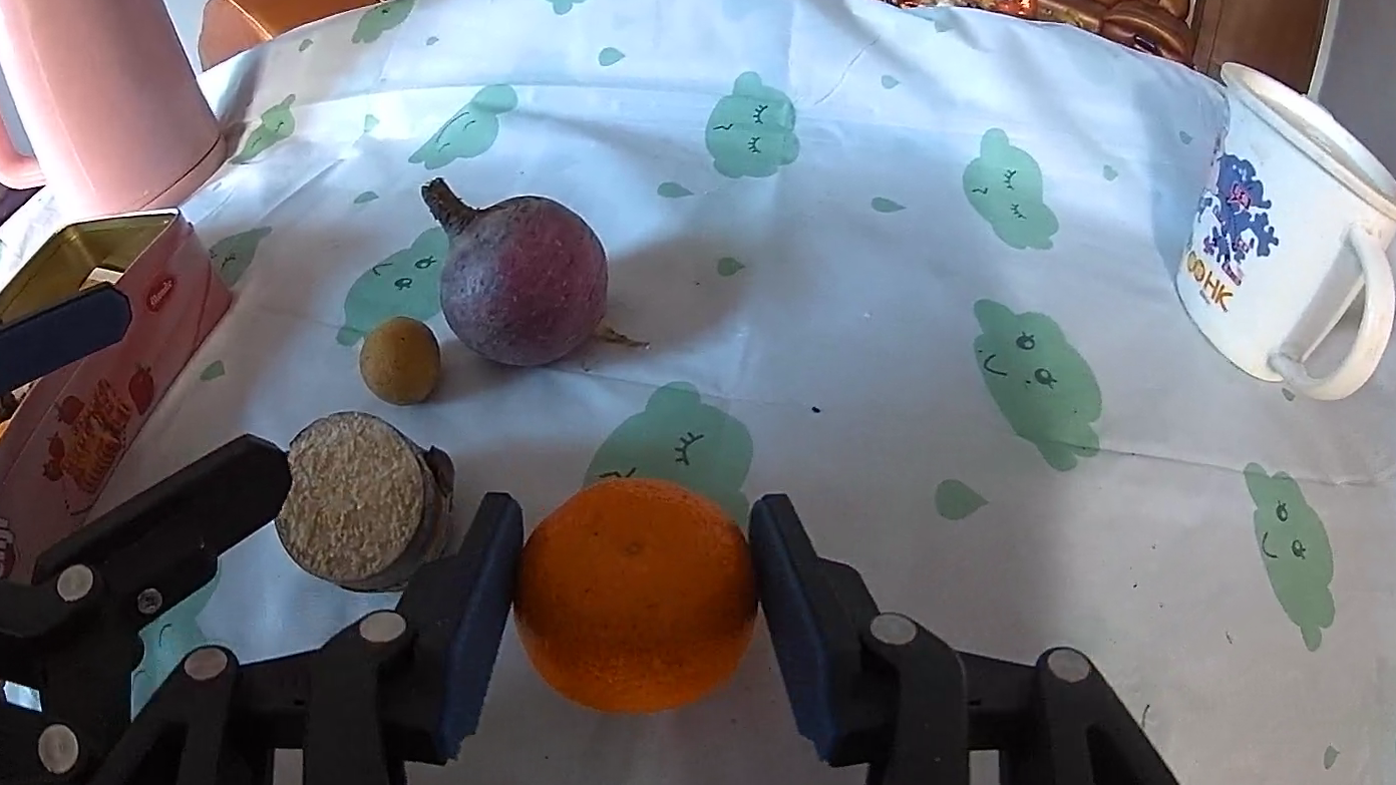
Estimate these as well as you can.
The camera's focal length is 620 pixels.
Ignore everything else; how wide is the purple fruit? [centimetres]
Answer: 4.6
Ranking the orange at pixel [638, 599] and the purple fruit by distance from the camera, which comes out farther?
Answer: purple fruit
